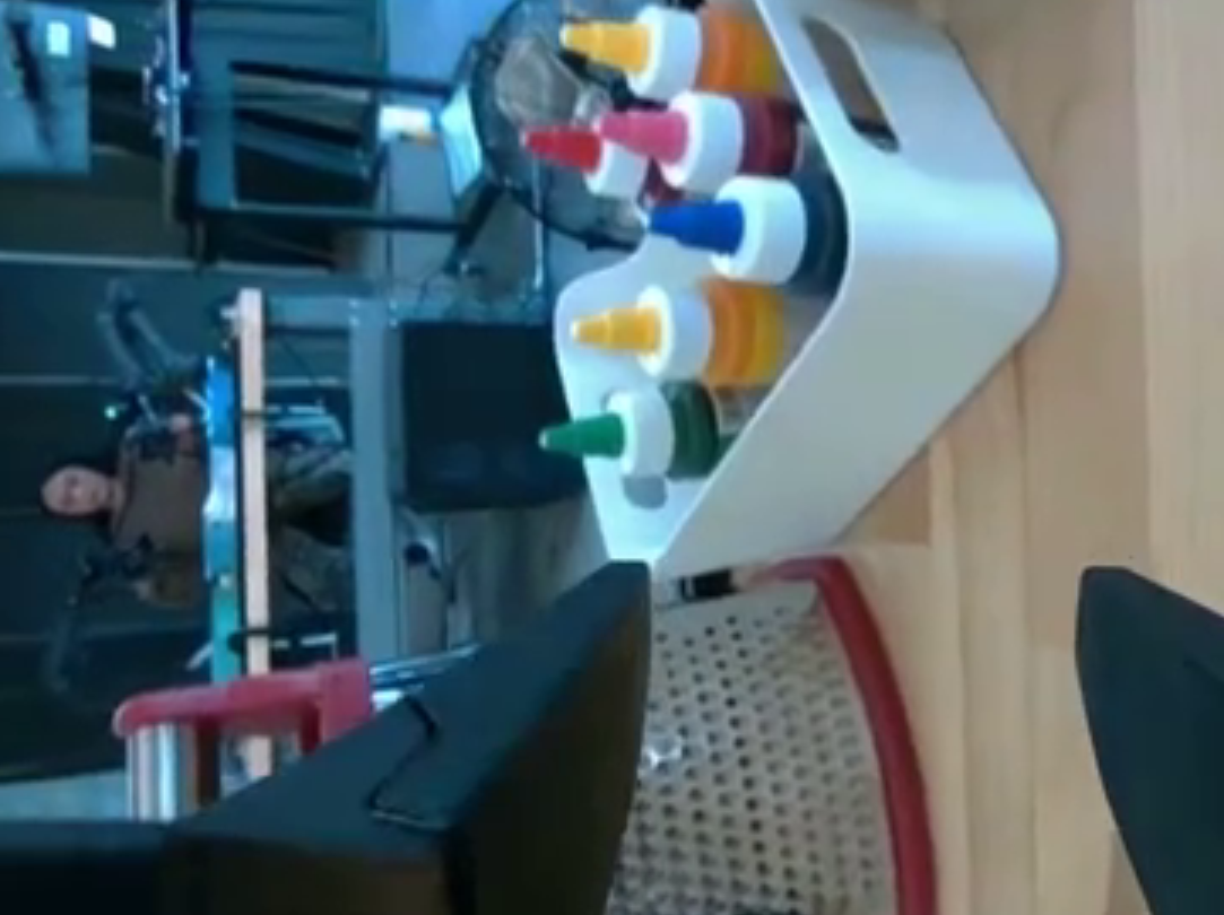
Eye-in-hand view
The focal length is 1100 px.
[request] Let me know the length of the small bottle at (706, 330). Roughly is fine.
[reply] 6 centimeters.
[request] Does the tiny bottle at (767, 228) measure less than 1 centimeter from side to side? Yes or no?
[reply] No.
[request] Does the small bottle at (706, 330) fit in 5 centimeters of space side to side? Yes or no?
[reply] Yes.
